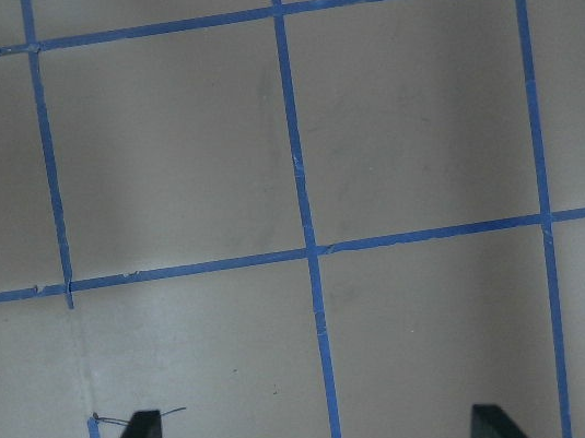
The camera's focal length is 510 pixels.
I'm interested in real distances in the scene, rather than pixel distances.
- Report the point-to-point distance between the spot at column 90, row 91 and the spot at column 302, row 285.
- roughly 28.5 cm
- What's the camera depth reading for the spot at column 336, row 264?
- 51.4 cm, roughly.
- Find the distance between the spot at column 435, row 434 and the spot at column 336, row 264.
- ~20.5 cm
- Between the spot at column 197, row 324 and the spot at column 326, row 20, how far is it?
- They're about 32.9 cm apart.
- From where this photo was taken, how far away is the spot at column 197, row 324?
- Around 51.0 cm.
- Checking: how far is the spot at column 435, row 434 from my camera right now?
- Approximately 52.4 cm.
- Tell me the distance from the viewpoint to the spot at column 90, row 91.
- Somewhere near 49.9 cm.
